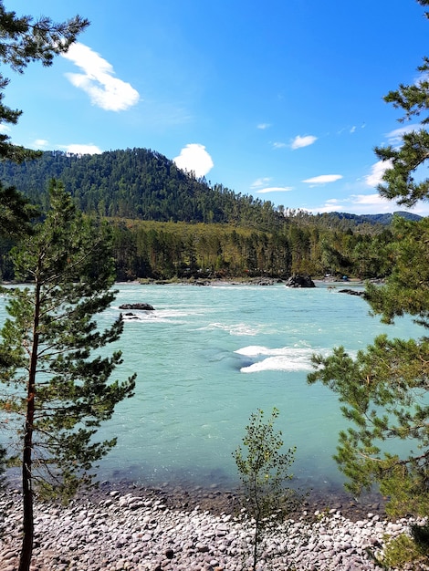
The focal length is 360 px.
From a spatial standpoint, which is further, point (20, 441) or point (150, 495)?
point (150, 495)

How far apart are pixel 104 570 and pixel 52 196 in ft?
29.0

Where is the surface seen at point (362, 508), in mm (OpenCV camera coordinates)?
(4357, 6555, 10664)

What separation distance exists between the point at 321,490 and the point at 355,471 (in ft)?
19.0

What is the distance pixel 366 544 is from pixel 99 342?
832 cm

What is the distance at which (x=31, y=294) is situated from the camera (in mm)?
8484

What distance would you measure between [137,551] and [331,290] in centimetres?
7384

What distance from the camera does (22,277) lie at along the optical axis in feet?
27.5

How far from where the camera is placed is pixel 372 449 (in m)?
6.88

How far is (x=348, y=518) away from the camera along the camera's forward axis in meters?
10.2

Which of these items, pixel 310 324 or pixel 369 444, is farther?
pixel 310 324

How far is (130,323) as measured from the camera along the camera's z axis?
40.2 m

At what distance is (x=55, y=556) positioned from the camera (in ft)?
29.1

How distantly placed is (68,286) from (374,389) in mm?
6966

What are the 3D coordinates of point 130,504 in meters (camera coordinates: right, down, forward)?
(-2.54, 6.60, 10.91)

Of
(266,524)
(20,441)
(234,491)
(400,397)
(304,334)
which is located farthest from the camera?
(304,334)

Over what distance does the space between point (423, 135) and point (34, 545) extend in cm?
1257

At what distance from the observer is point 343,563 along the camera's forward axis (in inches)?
336

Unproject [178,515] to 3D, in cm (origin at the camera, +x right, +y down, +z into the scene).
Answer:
(-103, 661, 1041)

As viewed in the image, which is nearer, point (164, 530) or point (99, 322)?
point (164, 530)

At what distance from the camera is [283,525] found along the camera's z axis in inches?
386

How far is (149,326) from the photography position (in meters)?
38.5

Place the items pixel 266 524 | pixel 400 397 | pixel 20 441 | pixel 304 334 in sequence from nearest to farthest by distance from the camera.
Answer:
pixel 400 397
pixel 20 441
pixel 266 524
pixel 304 334
